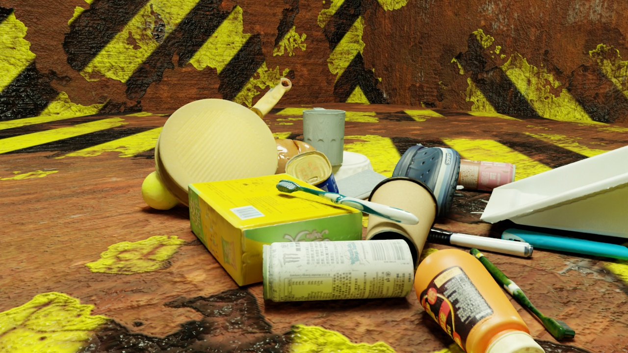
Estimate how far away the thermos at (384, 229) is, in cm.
55.2
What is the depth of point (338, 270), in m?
0.422
